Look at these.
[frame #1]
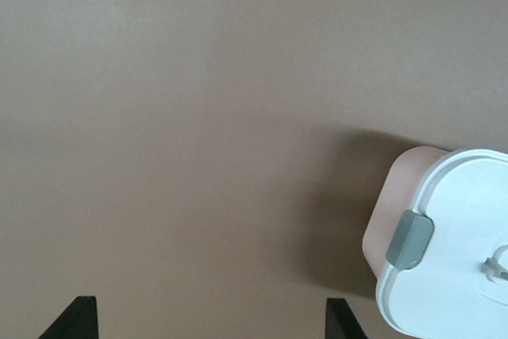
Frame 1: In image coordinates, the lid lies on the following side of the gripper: right.
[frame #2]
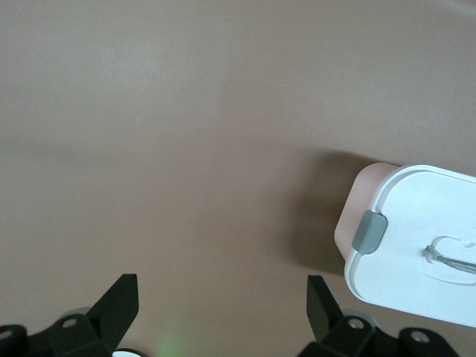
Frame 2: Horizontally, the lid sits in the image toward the right.
